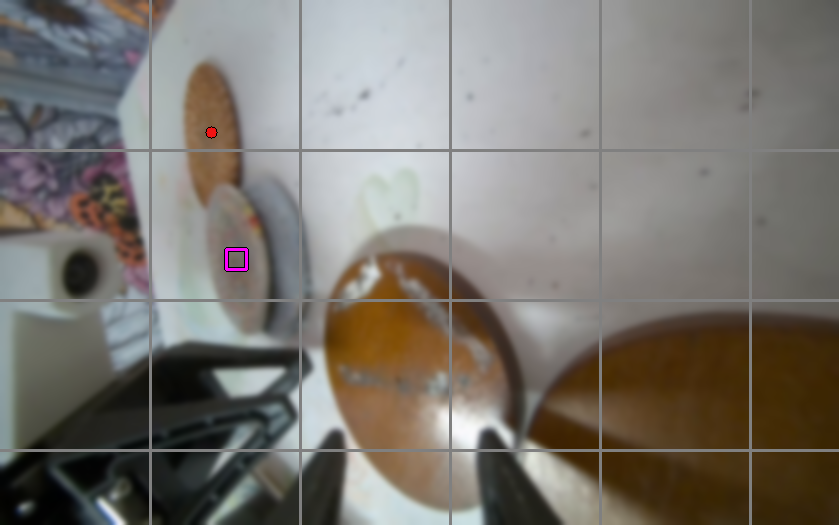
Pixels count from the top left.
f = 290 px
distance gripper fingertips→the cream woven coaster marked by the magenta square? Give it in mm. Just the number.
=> 196
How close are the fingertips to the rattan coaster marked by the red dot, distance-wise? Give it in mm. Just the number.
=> 268
